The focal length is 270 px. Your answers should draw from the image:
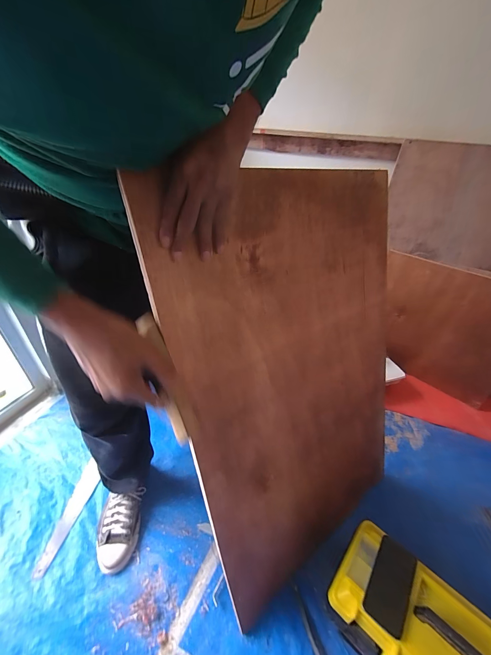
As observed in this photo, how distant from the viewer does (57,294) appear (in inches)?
11.99

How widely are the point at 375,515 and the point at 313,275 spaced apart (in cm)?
79.7

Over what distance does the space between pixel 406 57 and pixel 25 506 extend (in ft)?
5.721

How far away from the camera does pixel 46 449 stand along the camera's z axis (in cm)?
90.6

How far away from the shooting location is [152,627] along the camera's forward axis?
23.34 inches

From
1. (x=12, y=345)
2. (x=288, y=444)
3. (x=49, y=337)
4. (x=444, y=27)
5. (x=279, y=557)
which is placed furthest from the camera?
(x=12, y=345)

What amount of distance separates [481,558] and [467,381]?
0.622 metres

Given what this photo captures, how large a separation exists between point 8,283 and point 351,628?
0.854 m

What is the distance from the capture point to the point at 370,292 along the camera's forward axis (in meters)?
0.658

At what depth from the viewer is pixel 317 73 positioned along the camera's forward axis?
3.188 ft

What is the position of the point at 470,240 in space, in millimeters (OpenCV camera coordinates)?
(902, -348, 1062)

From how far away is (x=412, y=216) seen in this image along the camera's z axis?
110.2 centimetres

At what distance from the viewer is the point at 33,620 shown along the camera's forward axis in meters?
0.594

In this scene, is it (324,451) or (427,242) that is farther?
(427,242)

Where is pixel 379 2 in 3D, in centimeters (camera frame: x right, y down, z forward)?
(41.1, -99.7, 81.3)

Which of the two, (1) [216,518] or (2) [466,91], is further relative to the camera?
(2) [466,91]

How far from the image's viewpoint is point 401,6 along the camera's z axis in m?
0.779

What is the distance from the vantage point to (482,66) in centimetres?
63.3

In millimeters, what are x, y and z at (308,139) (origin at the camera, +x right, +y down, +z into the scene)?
(281, -838, 1186)

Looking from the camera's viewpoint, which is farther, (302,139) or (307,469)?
(302,139)

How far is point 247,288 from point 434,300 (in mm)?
1072

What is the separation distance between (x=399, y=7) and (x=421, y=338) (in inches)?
44.48

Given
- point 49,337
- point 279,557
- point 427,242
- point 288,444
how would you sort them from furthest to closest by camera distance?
point 427,242 > point 279,557 > point 288,444 > point 49,337
